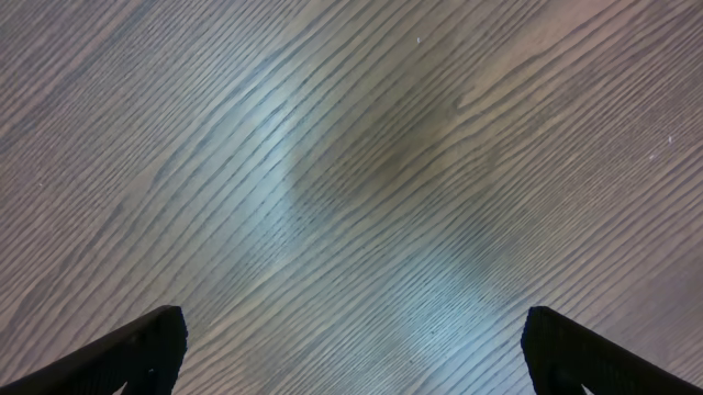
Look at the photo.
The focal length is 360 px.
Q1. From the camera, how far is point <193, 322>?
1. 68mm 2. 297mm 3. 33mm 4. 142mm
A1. 2

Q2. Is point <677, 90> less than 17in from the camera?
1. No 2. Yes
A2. 2

